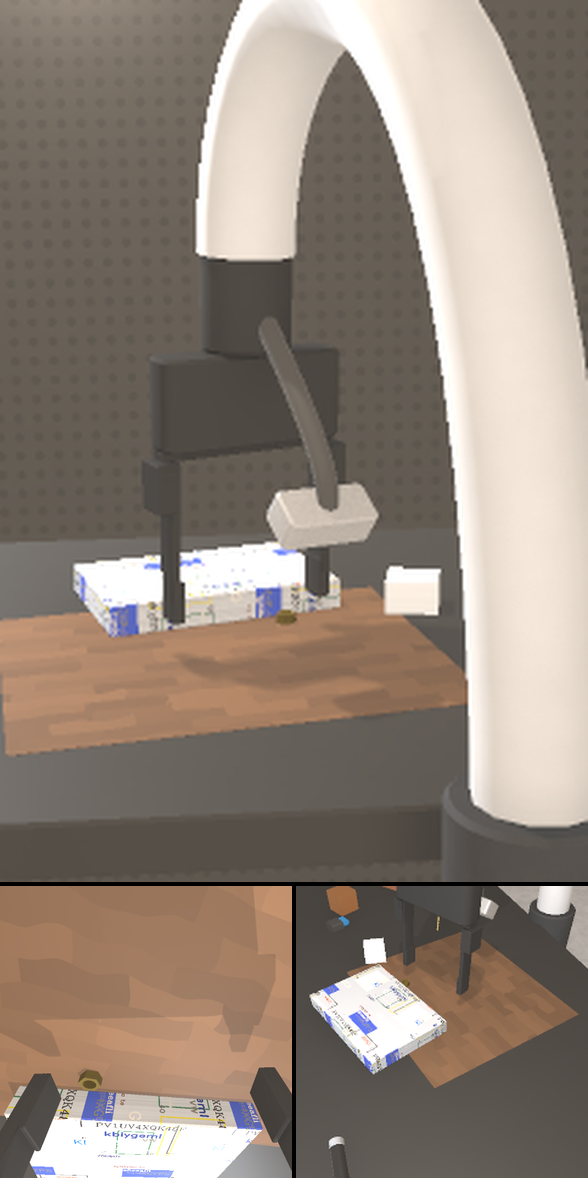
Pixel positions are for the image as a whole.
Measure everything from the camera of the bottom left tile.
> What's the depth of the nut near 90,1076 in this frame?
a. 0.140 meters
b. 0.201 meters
a
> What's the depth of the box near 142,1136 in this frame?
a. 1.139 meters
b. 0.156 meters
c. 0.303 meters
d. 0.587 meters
b
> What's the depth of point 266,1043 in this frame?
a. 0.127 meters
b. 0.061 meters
a
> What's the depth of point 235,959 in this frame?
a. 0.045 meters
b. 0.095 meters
b
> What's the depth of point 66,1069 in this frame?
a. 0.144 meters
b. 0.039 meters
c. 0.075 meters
a
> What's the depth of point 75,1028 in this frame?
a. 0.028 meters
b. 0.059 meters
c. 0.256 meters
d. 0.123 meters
d
